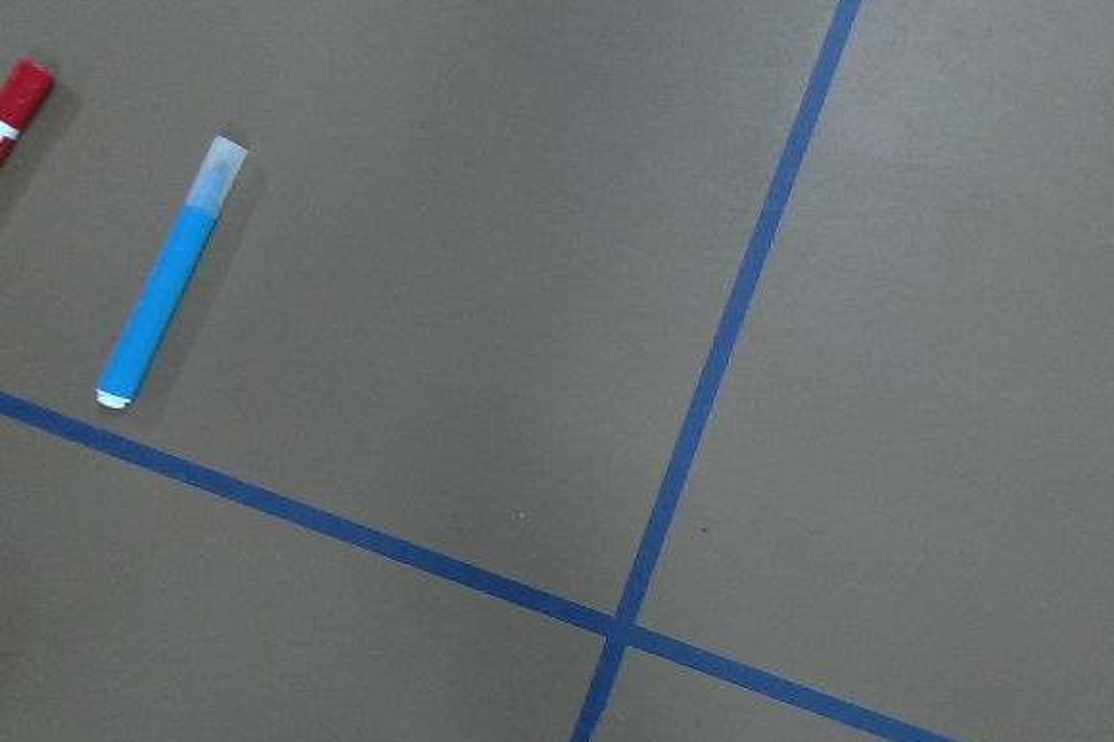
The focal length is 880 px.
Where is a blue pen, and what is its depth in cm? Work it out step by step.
Pixel: (150, 317)
Endpoints: (108, 407), (233, 142)
Span in the image = sqrt((233 - 108)^2 + (407 - 142)^2) = 293 px
True span: about 13.4 cm
Depth = focal length * true span / span in the image = 880 * 13.4 / 293 = 40.2 cm
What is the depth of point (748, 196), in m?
0.420
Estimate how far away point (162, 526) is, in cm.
40.8
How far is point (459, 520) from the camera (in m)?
0.411
